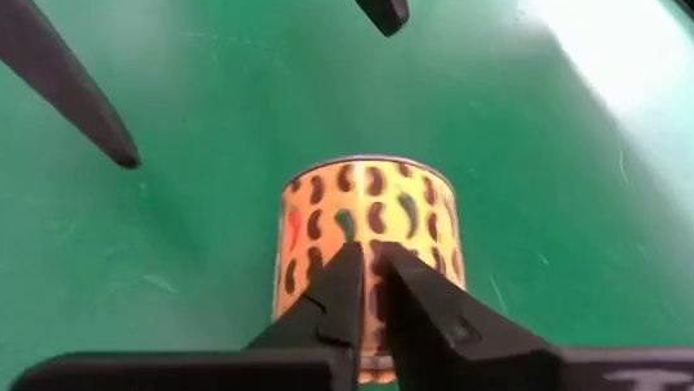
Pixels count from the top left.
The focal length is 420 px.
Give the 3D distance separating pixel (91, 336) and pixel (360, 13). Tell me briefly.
roughly 22.0 cm
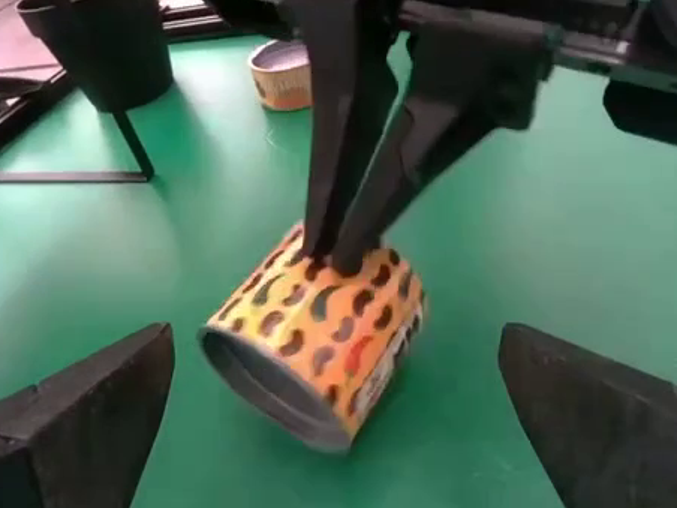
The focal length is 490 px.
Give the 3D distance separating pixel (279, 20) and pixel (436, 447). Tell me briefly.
roughly 17.4 cm
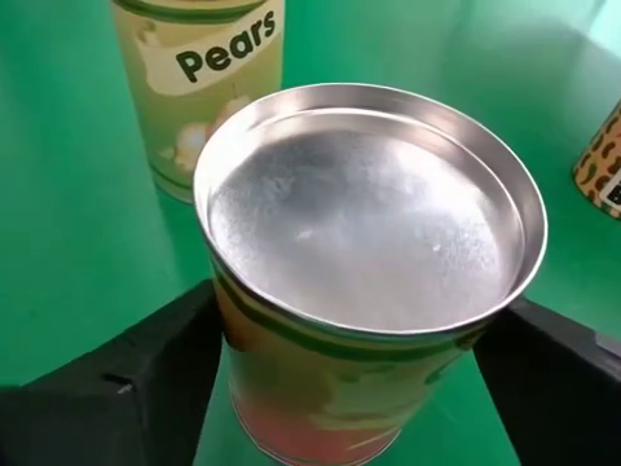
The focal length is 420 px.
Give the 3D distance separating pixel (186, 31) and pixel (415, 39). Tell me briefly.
roughly 27.1 cm
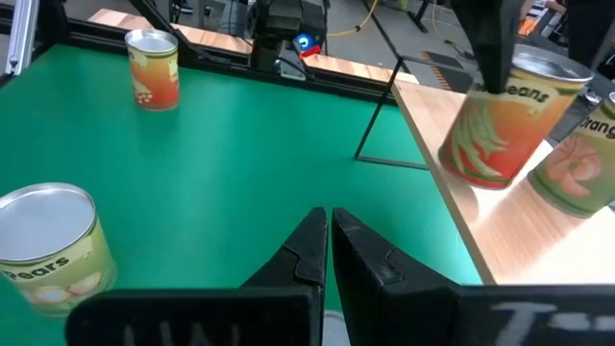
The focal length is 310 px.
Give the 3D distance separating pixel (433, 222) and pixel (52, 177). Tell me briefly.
roughly 48.7 cm
